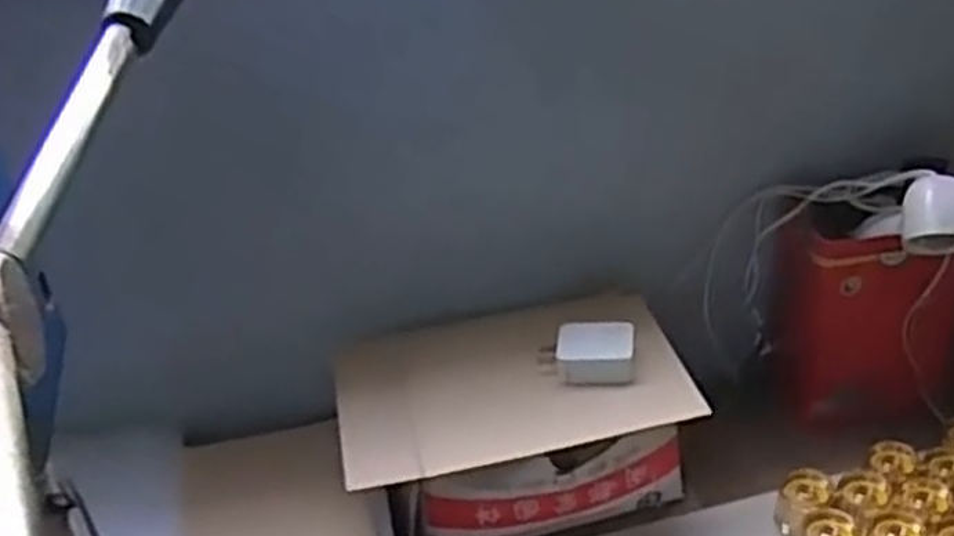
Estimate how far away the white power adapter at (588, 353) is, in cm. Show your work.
Edge pixels: (551, 349), (635, 349)
Actual size ~ 6.2 cm
Apparent size = 635 - 551 = 84 px
Focal length ~ 1000 px
Distance = focal length * actual size / apparent size = 1000 * 6.2 / 84 = 73.8 cm
